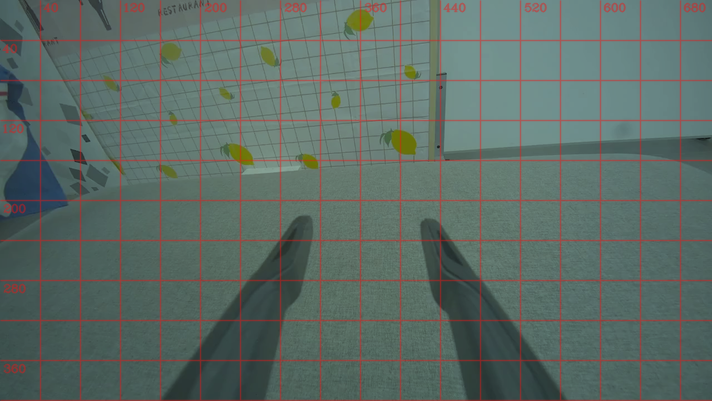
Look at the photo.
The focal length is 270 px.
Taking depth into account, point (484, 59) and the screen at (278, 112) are 25.2 in apart.
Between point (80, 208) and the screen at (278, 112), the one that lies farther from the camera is the screen at (278, 112).
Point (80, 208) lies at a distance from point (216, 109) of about 20.5 in.
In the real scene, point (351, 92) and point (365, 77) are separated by 2.2 in, point to point.
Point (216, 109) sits 33.1 in from the camera.
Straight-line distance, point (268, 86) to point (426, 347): 31.4 in.
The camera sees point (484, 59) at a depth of 31.8 in.
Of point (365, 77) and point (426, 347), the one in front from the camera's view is point (426, 347).
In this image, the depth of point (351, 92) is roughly 30.0 in.
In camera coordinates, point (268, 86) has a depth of 30.7 in.
